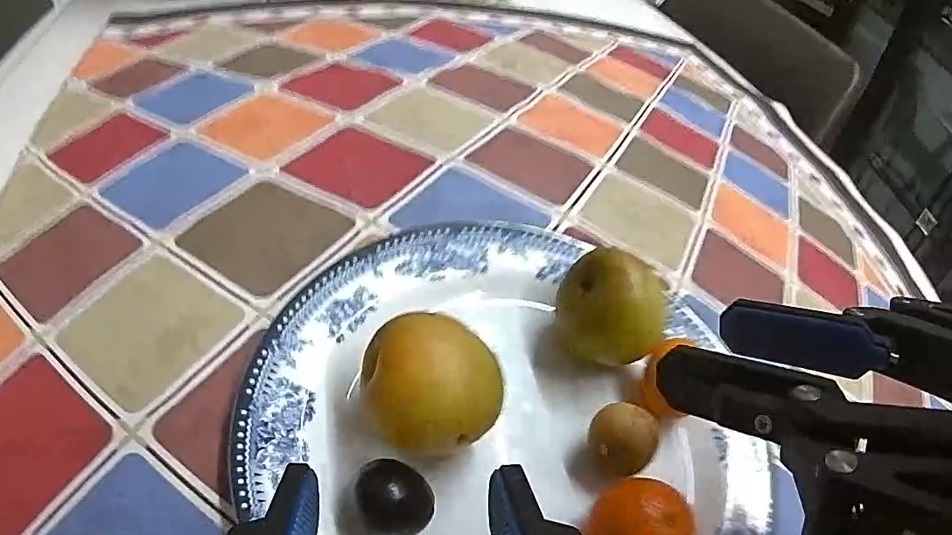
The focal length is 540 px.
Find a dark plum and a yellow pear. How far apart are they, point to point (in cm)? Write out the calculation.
Dark plum: pixel (395, 497), depth ≈ 16.2 cm
Yellow pear: pixel (432, 380), depth ≈ 16.3 cm
Offset across the image ≈ 3.8 cm
Depth offset = 16.3 - 16.2 = 0.1 cm
Total distance = √(offset across the image² + depth offset²) = √(3.8² + 0.1²) = 3.8 cm
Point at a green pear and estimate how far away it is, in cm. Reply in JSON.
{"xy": [610, 303], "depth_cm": 19.5}
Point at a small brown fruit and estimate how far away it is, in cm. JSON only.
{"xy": [621, 438], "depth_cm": 18.0}
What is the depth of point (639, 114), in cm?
39.1
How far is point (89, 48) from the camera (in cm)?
38.9
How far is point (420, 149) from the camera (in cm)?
31.1
